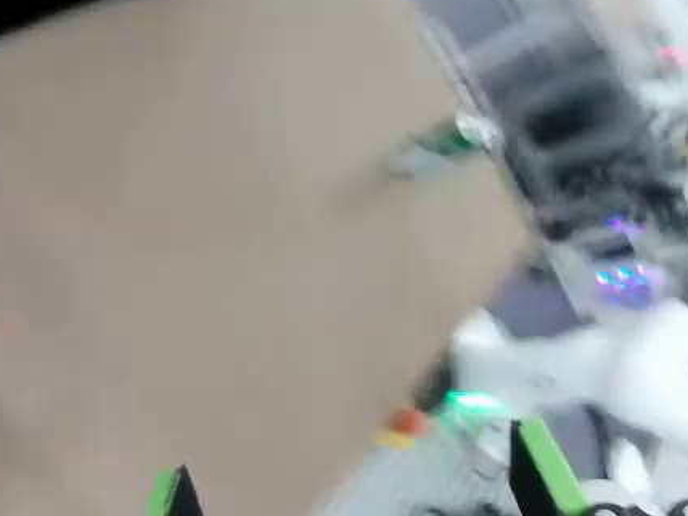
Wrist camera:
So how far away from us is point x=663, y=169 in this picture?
Approximately 214.6 centimeters.
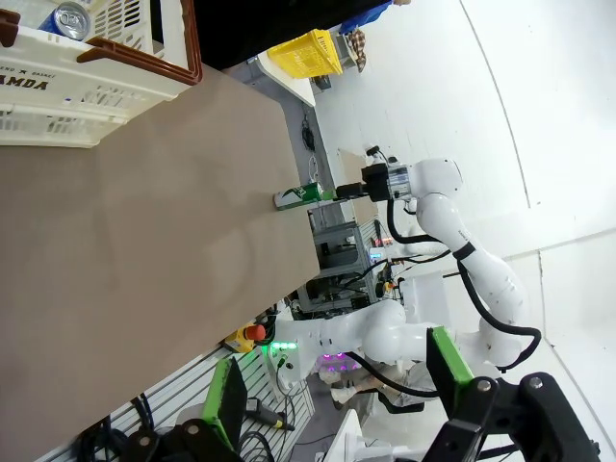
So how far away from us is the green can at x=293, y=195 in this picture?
Approximately 92.7 centimeters.
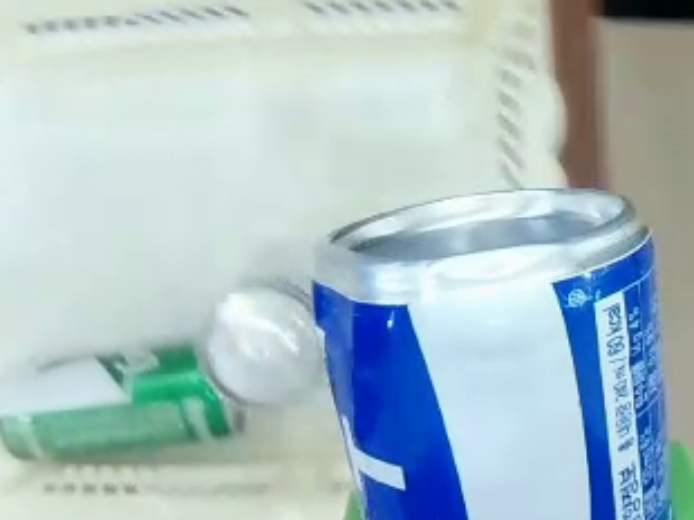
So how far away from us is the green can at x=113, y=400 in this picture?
Approximately 40.7 centimeters.
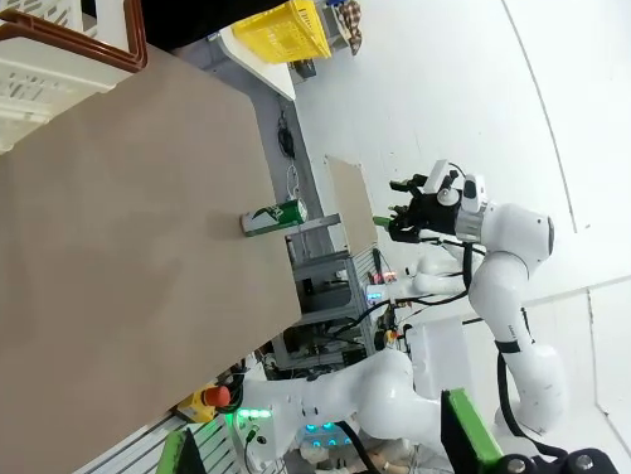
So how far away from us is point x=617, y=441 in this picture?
Approximately 293.9 centimeters.
